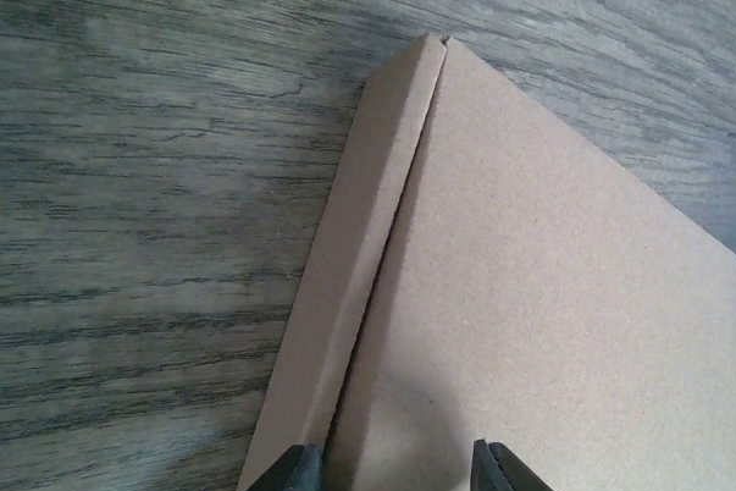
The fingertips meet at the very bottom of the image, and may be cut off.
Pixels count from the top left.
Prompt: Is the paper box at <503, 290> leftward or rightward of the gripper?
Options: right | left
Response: right

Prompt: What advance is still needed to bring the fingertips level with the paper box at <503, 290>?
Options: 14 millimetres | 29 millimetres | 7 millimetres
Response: 29 millimetres

